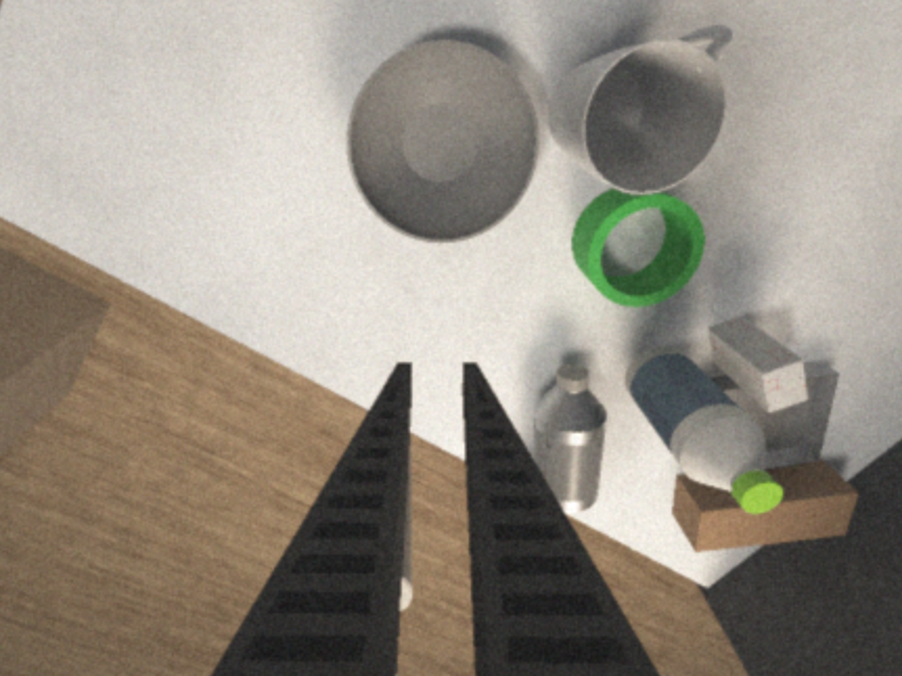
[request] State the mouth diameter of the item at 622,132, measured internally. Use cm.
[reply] 8.6 centimeters
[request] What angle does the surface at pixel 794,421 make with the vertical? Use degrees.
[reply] 90°
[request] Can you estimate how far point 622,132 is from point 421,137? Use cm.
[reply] 16.5 centimeters
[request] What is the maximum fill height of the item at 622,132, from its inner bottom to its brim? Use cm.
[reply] 10.5 centimeters
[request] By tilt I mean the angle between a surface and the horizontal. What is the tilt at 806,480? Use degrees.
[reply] 90°
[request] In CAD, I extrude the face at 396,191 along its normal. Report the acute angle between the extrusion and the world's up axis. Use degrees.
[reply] 42°
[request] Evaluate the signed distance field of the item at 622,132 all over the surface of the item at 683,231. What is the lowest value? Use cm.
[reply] 2.4 centimeters
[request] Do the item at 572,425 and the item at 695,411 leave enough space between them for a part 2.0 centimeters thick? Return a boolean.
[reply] true
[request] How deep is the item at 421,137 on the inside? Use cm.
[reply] 4.1 centimeters
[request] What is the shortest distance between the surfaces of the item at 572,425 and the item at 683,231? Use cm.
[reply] 7.5 centimeters
